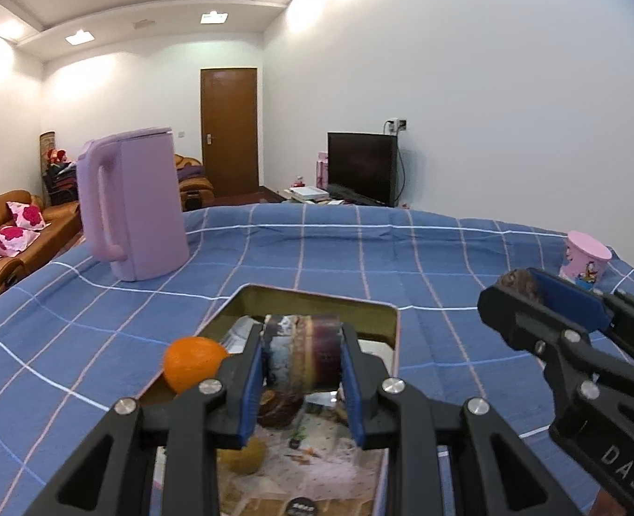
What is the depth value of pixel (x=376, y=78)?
5.5 feet
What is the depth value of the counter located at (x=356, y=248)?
1.4 feet
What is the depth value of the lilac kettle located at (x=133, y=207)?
1.0 feet
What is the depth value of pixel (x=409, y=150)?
5.2 feet
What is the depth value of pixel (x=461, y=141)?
4.1 feet
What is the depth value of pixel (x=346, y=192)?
6.7 feet
